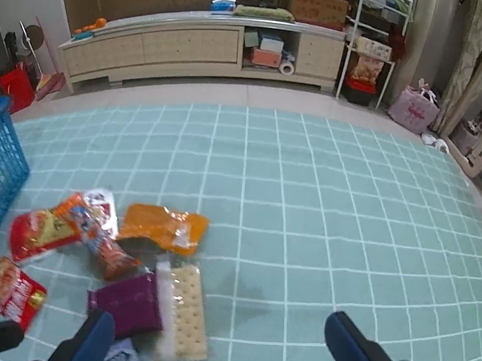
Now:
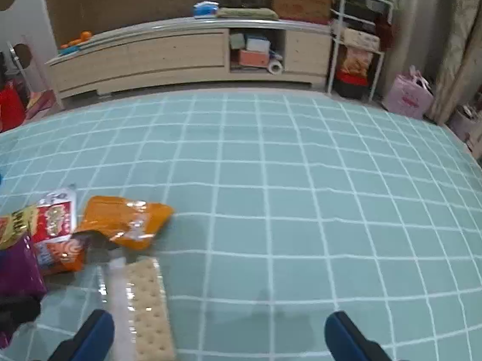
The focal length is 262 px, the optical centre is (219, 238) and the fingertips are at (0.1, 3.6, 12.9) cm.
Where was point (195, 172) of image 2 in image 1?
[224, 186]
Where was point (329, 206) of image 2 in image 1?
[335, 225]
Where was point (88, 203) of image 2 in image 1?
[128, 209]
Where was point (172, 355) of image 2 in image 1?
[205, 347]
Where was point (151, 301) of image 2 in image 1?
[191, 303]
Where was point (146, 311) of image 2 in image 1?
[186, 310]
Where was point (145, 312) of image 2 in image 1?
[185, 311]
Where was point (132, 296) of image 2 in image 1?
[175, 296]
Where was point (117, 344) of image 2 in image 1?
[161, 334]
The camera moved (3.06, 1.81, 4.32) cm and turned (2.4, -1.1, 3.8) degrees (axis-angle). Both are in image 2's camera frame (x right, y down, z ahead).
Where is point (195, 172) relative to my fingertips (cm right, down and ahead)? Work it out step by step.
Match in image 1: (224, 186)
Lens distortion: small
With the camera's turn undone = (224, 186) rotated by (-2.4, 1.1, -3.8) degrees = (226, 197)
Shift in x = 226 - 195 = 31 px
Pixels from centre = 226 - 219 = 7 px
Depth = (focal length * move right - pixels from centre * move ahead) / shift = (262 * 3.06 - 7 * 4.32) / 31 = (801.72 - 30.24) / 31 = 771.48 / 31 = 24.9 cm
Right of the camera = (x - centre x) * depth / focal length = (195 - 219) * 24.9 / 262 = -2.3 cm
Down from the camera = (y - centre y) * depth / focal length = (172 - 238) * 24.9 / 262 = -6.3 cm
Offset = (right, down, depth) - fingertips = (-2.3, -6.3, 24.9) - (0.1, 3.6, 12.9) = (-2.4, -9.9, 12.0) cm
Would the fingertips close on that exact spot? no
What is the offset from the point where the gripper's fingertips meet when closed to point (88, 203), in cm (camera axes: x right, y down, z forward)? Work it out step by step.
Match in image 1: (128, 209)
Lens distortion: too large to triangulate
Depth by eye ≈ 22.0 cm
Right of the camera ≈ -12.3 cm
Down from the camera ≈ -3.2 cm
Offset = (right, down, depth) - fingertips = (-12.3, -3.2, 22.0) - (0.1, 3.6, 12.9) = (-12.4, -6.8, 9.1) cm
Would the fingertips close on that exact spot? no
